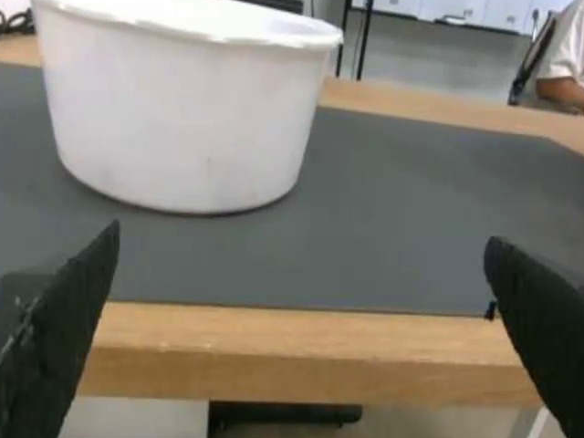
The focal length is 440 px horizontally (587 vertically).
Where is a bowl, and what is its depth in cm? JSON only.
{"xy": [180, 108], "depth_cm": 26.2}
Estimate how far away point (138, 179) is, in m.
0.29
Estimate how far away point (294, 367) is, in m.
0.24
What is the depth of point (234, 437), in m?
1.23
